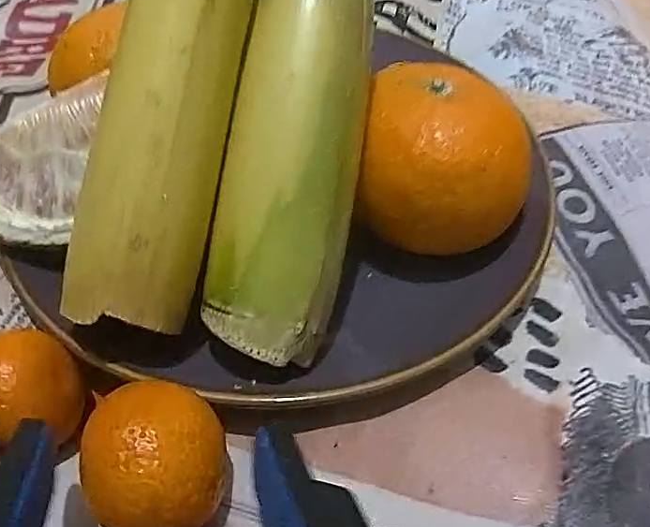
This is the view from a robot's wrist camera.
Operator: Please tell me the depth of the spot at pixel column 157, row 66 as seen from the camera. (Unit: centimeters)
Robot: Around 12.8 centimeters.
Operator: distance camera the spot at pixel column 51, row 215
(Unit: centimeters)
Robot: I'd say 15.8 centimeters.
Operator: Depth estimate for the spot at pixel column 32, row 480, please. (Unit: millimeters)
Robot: 84 millimeters.
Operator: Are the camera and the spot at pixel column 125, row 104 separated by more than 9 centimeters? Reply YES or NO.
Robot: YES
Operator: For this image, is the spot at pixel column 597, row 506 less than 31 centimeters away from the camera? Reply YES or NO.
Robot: YES
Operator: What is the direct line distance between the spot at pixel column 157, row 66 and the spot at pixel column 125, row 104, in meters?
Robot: Roughly 0.012 meters in a straight line.
